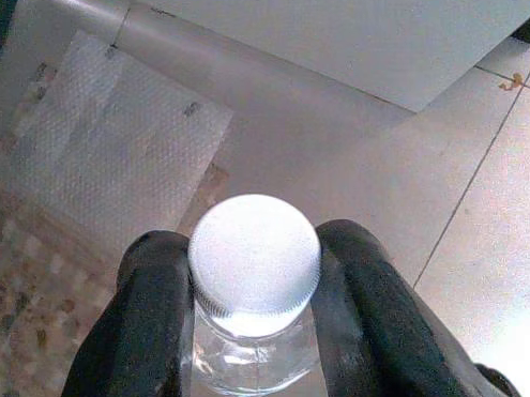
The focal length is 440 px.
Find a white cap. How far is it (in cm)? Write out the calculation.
Location: (255, 247)
Edge pixels: (254, 195), (254, 336)
Size in the image = 336 - 195 = 141 px
Physical size ~ 3.0 cm
Distance from the camera = focal length * physical size / size in the image = 440 * 3.0 / 141 = 9.4 cm
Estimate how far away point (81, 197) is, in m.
0.735
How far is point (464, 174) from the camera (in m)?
0.605
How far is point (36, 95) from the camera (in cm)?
75.5
